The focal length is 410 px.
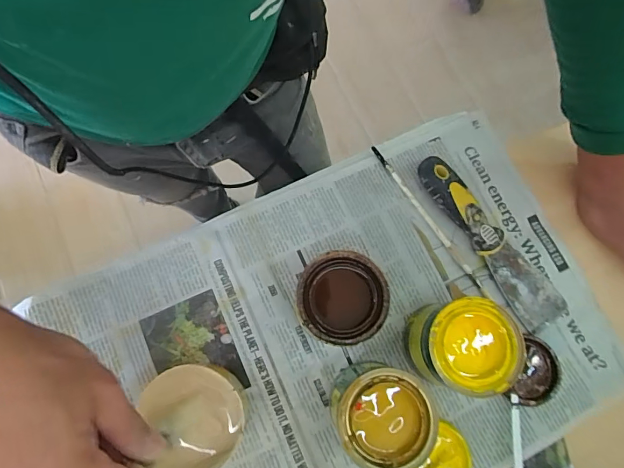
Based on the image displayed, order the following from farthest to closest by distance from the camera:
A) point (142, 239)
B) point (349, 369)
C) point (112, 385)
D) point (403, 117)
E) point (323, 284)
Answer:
point (403, 117)
point (142, 239)
point (349, 369)
point (323, 284)
point (112, 385)

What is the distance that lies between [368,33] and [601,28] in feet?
4.249

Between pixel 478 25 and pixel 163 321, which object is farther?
pixel 478 25

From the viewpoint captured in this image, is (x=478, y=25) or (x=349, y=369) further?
(x=478, y=25)

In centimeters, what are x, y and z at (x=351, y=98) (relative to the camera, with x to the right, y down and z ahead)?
(13.5, -46.4, 138.9)

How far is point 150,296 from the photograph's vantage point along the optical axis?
378 mm

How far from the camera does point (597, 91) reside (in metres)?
0.316

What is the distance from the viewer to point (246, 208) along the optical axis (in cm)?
40.2

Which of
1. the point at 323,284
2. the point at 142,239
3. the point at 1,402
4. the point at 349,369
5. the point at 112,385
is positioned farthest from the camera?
the point at 142,239

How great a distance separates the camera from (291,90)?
557 mm

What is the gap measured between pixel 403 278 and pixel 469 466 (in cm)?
16.7

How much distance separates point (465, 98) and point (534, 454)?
1.275 metres

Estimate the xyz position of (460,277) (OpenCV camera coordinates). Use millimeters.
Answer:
(144, 42, 392)

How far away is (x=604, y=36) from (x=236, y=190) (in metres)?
1.010

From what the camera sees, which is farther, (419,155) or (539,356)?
(419,155)

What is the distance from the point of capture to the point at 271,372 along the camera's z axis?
36.6 centimetres

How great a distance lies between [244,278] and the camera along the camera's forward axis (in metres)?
0.383

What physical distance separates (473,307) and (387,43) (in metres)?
1.368

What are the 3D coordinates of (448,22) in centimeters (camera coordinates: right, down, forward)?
(49.9, -76.9, 148.2)

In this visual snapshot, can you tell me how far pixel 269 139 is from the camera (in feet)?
1.859

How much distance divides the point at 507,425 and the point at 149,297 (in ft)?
1.113

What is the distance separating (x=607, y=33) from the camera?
0.287m

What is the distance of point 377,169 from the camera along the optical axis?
0.420 metres
